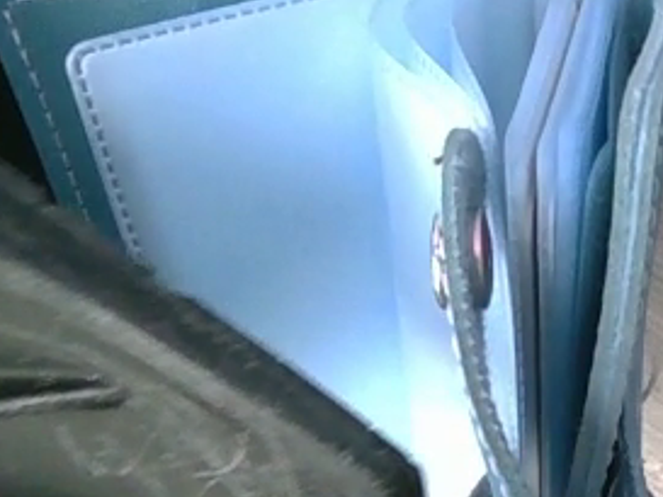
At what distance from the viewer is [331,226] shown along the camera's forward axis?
0.560 ft

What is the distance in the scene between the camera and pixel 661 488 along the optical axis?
0.216m

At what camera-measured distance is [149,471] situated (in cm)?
12.8

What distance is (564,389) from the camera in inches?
4.38

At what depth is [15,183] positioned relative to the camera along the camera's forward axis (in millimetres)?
127

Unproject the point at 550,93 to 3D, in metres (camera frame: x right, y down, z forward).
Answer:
(0.024, -0.017, 0.118)

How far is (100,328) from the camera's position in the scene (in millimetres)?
121

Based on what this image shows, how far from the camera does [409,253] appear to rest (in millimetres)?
170

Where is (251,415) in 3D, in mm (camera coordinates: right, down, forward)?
(-8, 18, 119)

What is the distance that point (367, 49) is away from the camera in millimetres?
163

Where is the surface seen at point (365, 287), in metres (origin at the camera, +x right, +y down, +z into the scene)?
(0.006, 0.006, 0.174)

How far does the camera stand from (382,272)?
0.173m
